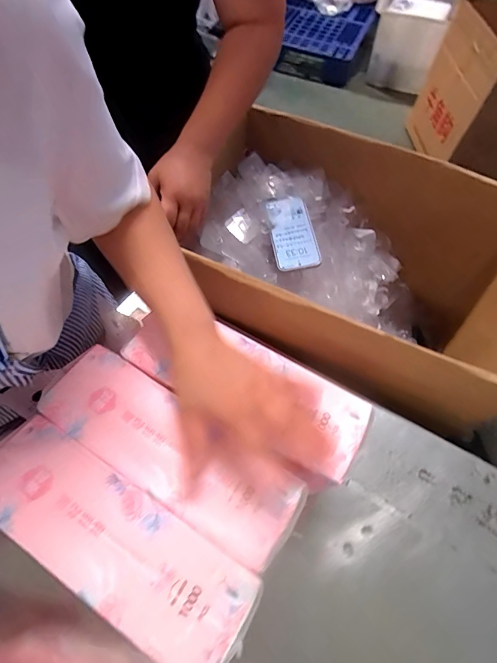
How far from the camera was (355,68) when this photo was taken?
81.61 inches

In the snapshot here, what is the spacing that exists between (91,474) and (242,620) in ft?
0.57

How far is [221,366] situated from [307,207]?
481 mm

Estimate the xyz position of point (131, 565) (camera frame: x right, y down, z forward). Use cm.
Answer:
(-9.5, 19.1, 31.3)

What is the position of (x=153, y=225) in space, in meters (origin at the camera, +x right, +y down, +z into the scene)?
(-0.093, -0.104, 0.375)

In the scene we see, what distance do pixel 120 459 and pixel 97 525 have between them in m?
0.06

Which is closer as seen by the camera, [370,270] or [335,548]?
[335,548]

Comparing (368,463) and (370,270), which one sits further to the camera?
(370,270)

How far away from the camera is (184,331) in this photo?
34.6cm

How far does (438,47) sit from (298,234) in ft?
5.20

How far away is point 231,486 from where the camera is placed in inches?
13.60

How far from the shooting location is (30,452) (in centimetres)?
35.0

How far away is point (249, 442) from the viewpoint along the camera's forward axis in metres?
0.33

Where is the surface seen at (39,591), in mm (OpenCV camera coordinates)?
(-287, 358, 527)

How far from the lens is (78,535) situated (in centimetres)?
32.1

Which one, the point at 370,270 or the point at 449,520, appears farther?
the point at 370,270

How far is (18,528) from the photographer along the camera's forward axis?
32.1 cm

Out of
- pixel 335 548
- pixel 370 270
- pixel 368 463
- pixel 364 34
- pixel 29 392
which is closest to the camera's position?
pixel 29 392

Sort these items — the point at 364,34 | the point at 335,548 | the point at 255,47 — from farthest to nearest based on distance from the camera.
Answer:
1. the point at 364,34
2. the point at 255,47
3. the point at 335,548

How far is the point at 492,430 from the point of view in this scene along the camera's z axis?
88.9 cm

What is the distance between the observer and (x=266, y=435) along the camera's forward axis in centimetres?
32.4

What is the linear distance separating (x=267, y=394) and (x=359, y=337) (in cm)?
19.7

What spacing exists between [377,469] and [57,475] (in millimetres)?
361
